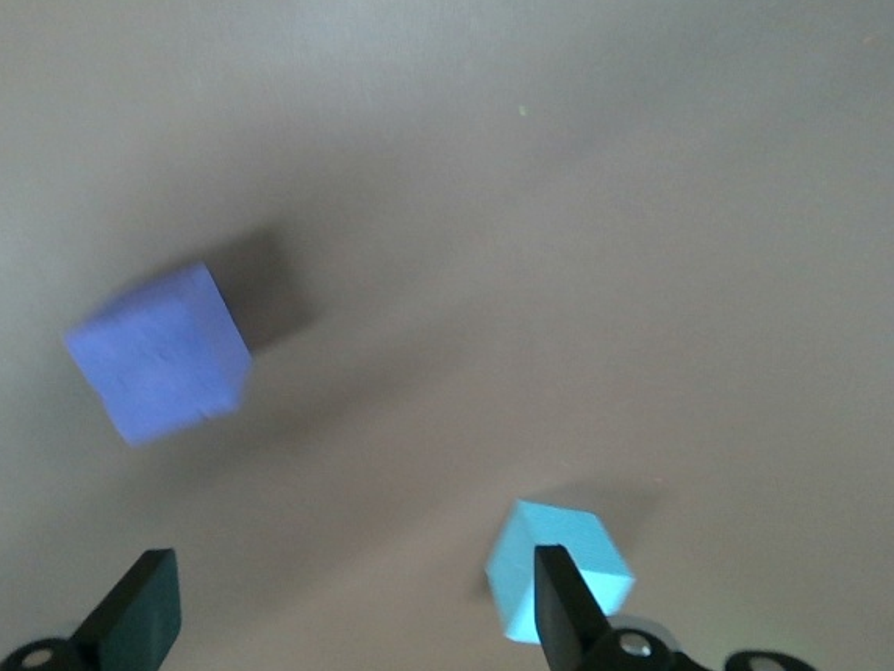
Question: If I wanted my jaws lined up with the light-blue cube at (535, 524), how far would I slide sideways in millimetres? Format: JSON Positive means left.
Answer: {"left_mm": -100}

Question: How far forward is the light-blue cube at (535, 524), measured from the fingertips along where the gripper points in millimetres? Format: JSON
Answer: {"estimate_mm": 209}

